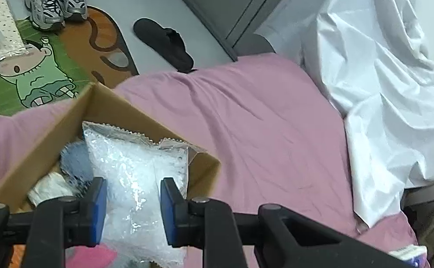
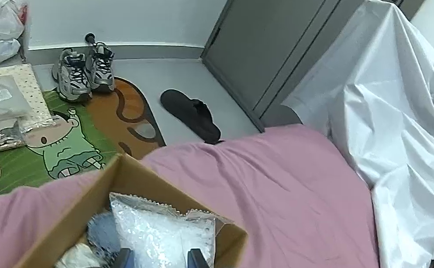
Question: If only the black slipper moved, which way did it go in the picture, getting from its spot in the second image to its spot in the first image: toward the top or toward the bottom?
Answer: toward the top

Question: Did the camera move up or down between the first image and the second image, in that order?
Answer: up

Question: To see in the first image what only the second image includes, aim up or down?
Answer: up

